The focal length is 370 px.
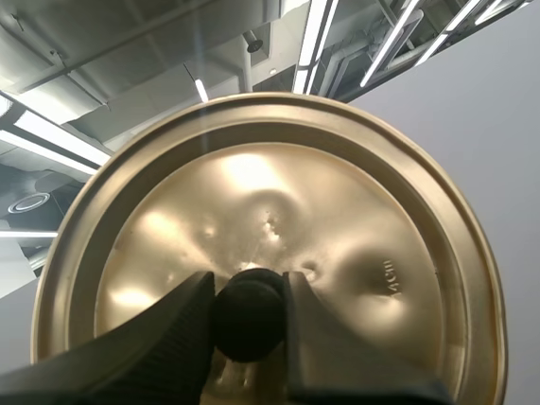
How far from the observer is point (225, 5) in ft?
6.53

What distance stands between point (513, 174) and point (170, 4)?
1.83 m

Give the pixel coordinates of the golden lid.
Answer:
[357,216]

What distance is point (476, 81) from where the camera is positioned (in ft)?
2.15

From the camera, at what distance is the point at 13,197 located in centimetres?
249.6

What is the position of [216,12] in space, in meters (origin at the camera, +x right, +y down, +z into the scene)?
(-0.298, -1.051, 2.016)

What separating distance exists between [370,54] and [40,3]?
2735 mm

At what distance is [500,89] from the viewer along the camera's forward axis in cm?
63.8

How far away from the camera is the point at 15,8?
1.56m

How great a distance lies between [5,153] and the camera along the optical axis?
215.5 centimetres

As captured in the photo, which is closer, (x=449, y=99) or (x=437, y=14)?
(x=449, y=99)

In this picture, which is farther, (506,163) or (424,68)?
(424,68)

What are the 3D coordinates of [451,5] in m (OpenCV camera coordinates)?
(1.784, -1.942, 3.463)

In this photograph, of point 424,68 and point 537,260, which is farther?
point 424,68

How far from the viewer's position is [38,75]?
1.91 m

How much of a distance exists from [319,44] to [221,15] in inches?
37.66

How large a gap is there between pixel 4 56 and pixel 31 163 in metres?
0.77

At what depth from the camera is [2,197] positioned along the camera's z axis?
8.027 feet
